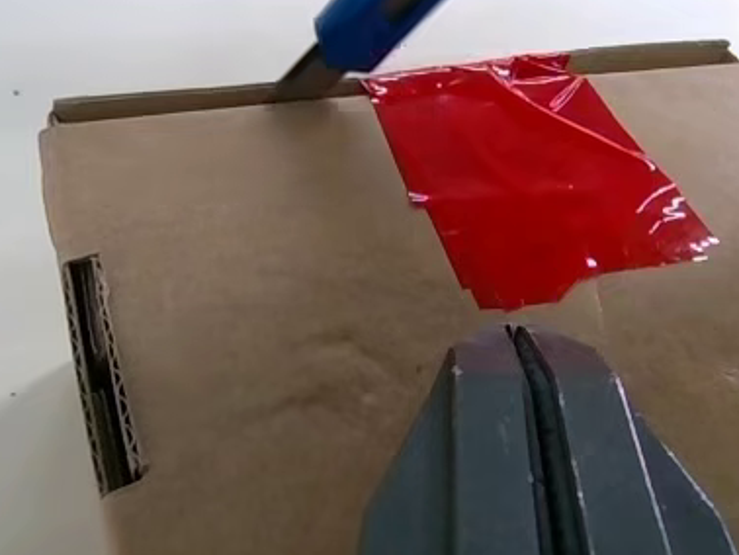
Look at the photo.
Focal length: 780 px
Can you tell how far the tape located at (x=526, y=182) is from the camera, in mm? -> Approx. 140 mm
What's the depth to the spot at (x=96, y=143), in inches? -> Approx. 5.4 in
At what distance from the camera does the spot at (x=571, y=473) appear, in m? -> Approx. 0.063 m
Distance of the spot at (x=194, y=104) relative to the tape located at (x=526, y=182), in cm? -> Approx. 6.3 cm
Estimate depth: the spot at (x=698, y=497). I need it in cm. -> Approx. 6.3 cm
